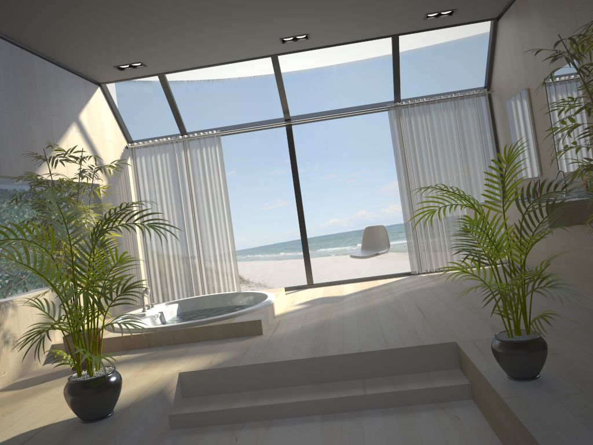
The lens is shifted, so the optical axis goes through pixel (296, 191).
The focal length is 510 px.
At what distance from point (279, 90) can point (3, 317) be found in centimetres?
373

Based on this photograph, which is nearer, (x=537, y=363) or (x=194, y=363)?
(x=537, y=363)

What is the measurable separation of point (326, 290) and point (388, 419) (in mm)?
3122

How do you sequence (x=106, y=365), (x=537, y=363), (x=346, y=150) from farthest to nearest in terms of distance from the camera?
(x=346, y=150)
(x=106, y=365)
(x=537, y=363)

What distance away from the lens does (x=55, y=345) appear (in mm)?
4366

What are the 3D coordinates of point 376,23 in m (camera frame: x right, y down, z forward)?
(0.82, -1.72, 5.24)

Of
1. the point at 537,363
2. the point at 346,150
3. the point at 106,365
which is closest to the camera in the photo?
the point at 537,363

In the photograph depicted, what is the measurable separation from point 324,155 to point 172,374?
13.6 metres

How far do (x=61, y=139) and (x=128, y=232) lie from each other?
5.23 ft

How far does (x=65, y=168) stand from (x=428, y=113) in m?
4.10

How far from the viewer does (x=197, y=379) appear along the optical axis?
342 cm

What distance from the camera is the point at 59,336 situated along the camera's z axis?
14.8 feet

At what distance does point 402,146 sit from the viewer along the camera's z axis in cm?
619

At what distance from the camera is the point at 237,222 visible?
53.6 feet

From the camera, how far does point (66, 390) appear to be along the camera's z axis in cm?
271

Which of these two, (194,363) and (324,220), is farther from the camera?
(324,220)

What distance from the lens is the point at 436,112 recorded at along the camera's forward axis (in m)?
6.16

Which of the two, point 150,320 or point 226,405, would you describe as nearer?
point 226,405

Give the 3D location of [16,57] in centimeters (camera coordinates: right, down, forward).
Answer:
(-243, -117, 444)

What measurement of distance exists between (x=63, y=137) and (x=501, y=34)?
4.68 meters

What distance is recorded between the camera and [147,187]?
21.3 ft

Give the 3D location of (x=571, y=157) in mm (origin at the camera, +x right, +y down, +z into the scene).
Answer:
(2314, -284, 4308)

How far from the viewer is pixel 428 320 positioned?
12.9 ft
